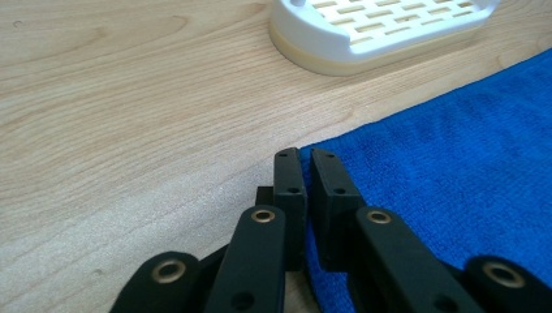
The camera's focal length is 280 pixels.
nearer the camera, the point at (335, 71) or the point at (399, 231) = The point at (399, 231)
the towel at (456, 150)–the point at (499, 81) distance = 8.4 cm
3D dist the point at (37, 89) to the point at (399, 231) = 14.4 cm
